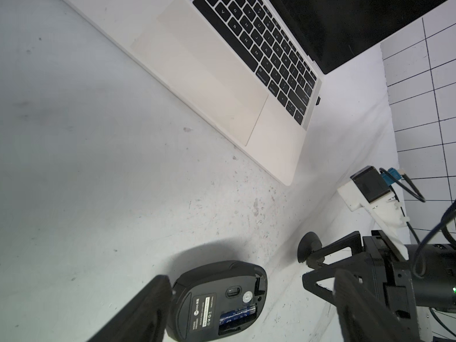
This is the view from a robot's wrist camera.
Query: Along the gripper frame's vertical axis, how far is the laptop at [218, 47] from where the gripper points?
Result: The gripper should go 10.5 centimetres up.
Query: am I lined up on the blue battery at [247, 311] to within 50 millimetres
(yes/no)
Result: no
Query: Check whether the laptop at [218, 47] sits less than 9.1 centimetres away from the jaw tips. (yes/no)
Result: no
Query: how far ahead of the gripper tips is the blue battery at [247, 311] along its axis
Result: 4.6 centimetres in the pointing direction.
